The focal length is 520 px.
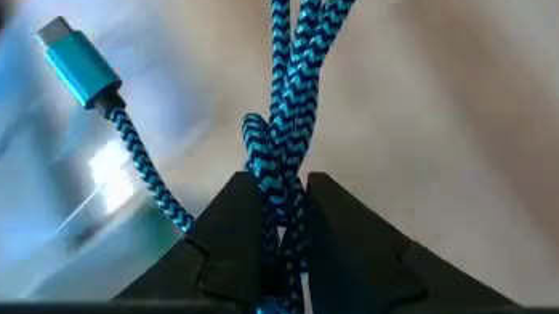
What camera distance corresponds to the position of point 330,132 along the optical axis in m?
0.299

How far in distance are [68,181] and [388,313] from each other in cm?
42.7

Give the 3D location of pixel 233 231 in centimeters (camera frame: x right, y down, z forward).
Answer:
(-0.7, 1.1, 7.8)

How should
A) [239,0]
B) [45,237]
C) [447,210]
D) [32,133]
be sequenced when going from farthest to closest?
[32,133] > [45,237] > [239,0] > [447,210]

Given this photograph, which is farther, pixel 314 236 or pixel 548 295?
pixel 548 295

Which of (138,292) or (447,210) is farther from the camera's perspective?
(447,210)

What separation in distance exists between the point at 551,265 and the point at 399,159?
8.2cm

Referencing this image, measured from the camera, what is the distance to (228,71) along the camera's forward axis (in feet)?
1.108

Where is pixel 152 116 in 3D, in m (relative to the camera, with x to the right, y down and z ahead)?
(-0.095, -0.031, 0.384)

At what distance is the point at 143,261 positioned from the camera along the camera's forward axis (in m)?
0.403

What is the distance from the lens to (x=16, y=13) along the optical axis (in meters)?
0.486

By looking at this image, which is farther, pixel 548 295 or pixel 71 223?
pixel 71 223

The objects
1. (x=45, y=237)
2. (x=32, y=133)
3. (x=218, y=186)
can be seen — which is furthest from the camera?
(x=32, y=133)

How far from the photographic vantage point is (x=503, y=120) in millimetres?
246

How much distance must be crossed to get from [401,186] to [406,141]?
0.078 feet

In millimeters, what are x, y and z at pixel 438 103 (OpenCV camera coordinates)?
(78, -27, 262)

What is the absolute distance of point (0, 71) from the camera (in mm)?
448

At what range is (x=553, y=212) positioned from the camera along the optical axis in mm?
240

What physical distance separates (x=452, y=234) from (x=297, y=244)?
0.186m

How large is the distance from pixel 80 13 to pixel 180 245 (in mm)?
406

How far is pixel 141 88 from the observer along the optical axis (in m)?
0.388

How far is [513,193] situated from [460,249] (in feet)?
0.126

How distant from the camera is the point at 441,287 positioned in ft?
0.214
